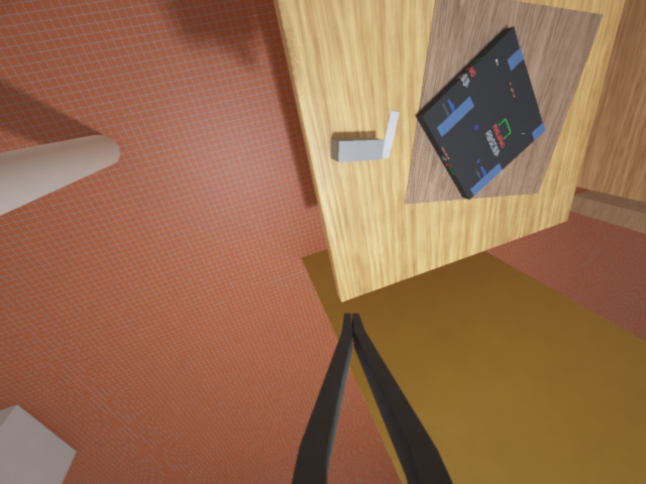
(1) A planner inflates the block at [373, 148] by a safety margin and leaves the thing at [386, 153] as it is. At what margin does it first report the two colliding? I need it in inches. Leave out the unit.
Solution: 0.7
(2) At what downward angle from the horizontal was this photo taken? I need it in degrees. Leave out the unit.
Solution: 60
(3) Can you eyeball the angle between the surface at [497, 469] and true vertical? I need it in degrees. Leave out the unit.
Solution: 0
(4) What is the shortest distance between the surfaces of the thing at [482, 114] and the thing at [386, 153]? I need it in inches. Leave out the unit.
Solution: 1.2
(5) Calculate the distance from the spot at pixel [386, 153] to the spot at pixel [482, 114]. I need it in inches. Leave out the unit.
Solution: 6.9
